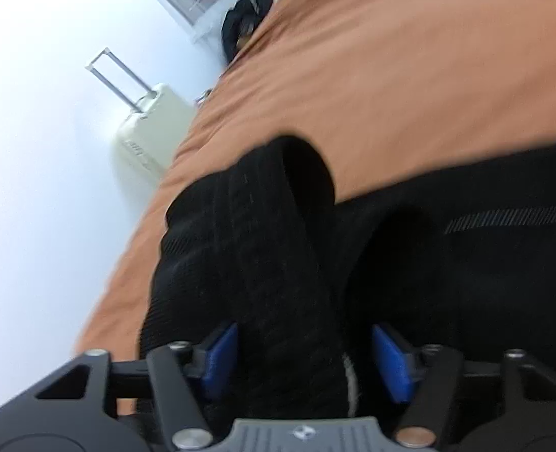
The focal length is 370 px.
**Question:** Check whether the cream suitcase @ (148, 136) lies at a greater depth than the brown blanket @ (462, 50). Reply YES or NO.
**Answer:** YES

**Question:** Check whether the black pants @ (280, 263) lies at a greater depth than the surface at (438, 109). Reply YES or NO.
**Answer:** NO

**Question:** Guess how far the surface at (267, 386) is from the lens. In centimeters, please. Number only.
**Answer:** 12.2

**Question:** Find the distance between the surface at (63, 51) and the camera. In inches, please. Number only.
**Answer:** 55.1

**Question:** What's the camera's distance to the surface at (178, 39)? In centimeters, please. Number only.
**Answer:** 191.4

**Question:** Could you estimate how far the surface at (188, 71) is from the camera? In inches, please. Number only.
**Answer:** 76.0

